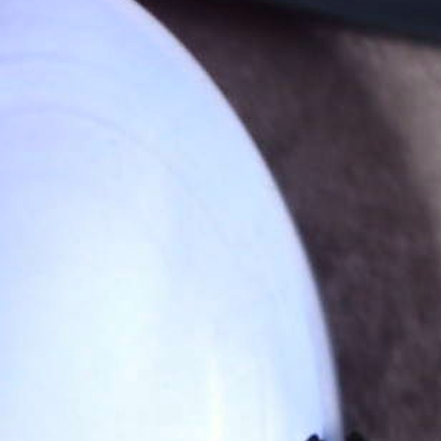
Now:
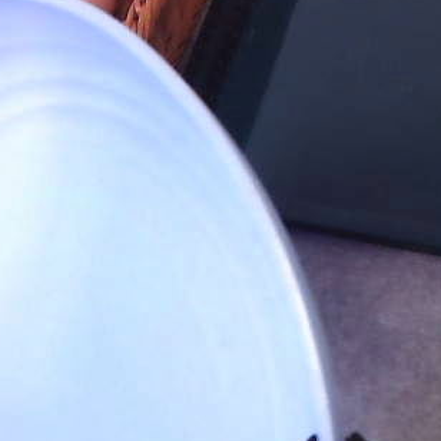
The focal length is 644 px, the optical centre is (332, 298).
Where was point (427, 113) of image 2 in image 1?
out of view
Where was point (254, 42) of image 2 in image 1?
out of view
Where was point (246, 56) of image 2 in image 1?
out of view
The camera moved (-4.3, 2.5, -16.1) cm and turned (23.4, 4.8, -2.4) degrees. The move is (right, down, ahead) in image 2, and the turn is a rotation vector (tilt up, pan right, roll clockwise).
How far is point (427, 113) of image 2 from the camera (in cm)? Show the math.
Same point in image 1: out of view, so can't triangulate
Depth ≈ 31.6 cm
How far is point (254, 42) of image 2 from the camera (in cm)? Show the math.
Same point in image 1: out of view, so can't triangulate
Depth ≈ 37.5 cm
